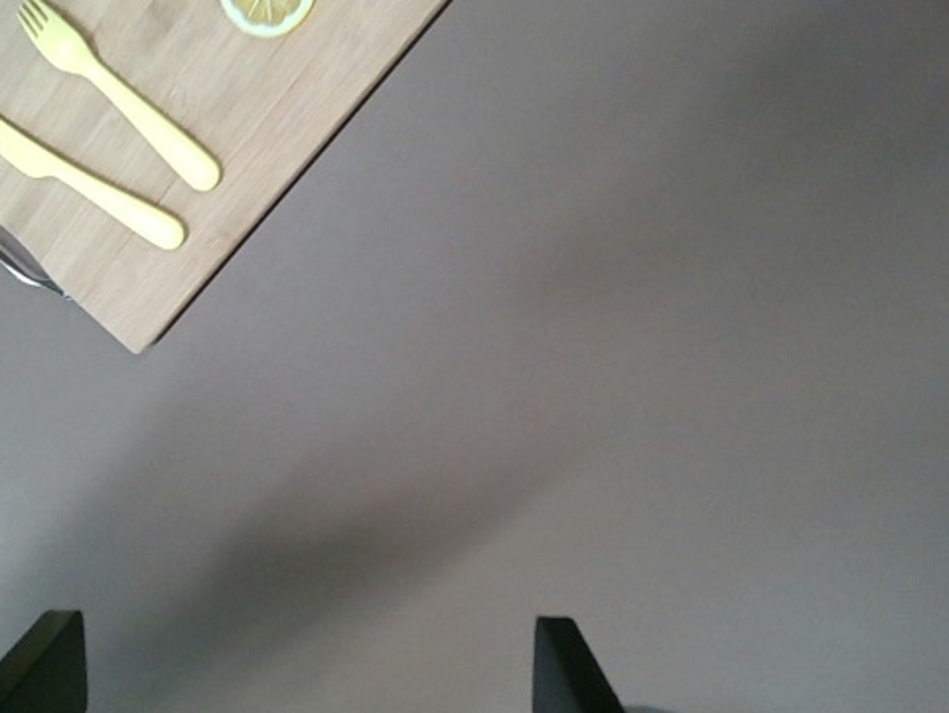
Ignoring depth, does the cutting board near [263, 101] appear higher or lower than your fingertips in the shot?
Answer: higher
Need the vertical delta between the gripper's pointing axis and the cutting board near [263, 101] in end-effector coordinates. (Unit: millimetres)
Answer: up by 175 mm
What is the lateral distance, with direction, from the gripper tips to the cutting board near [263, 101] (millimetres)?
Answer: left by 48 mm
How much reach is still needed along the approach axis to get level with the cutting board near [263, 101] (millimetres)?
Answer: approximately 318 mm
